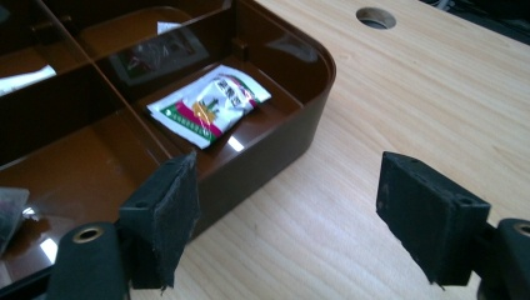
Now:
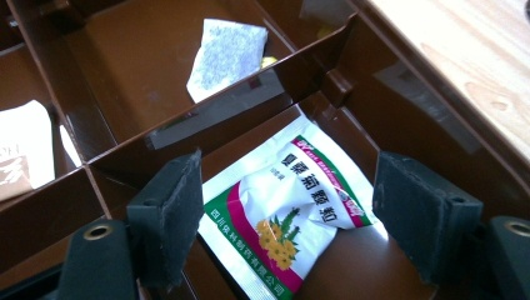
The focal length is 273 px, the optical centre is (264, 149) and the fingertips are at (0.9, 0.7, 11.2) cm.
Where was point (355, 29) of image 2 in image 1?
[238, 8]
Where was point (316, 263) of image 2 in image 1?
[232, 127]
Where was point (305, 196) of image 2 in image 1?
[221, 93]
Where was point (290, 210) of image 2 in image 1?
[212, 99]
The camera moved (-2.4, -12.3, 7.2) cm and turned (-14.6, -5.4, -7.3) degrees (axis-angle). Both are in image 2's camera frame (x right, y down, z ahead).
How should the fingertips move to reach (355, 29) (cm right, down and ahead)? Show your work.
Same point in image 1: (238, 8)
Lens distortion: small
Corrected for the turn = (238, 8) rotated by (14.6, 5.4, 7.3) degrees = (288, -97)
Parallax in y = -97 − 29 = -126 px
Pixels from centre = -97 − 149 = -246 px
Depth = (focal length × move down − pixels from centre × move ahead) / parallax = (273 × (-12.3) − (-246) × 7.2) / (-126) = (-3357.9 − (-1771.2)) / (-126) = -1586.7 / (-126) = 12.6 cm
Right of the camera = (x − centre x) × depth / focal length = (355 − 264) × 12.6 / 273 = 4.2 cm
Down from the camera = (y − centre y) × depth / focal length = (29 − 149) × 12.6 / 273 = -5.5 cm
Offset = (right, down, depth) − fingertips = (4.2, -5.5, 12.6) − (0.9, 0.7, 11.2) = (3.3, -6.2, 1.4) cm
Between the fingers? no
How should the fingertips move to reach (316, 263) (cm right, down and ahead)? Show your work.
Same point in image 1: (232, 127)
Lens distortion: small
Corrected for the turn = (232, 127) rotated by (14.6, 5.4, 7.3) degrees = (265, 52)
Parallax in y = 52 − 263 = -211 px
Pixels from centre = 52 − 149 = -97 px
Depth = (focal length × move down − pixels from centre × move ahead) / parallax = (273 × (-12.3) − (-97) × 7.2) / (-211) = (-3357.9 − (-698.4)) / (-211) = -2659.5 / (-211) = 12.6 cm
Right of the camera = (x − centre x) × depth / focal length = (316 − 264) × 12.6 / 273 = 2.4 cm
Down from the camera = (y − centre y) × depth / focal length = (263 − 149) × 12.6 / 273 = 5.3 cm
Offset = (right, down, depth) − fingertips = (2.4, 5.3, 12.6) − (0.9, 0.7, 11.2) = (1.5, 4.6, 1.4) cm
Between the fingers? no
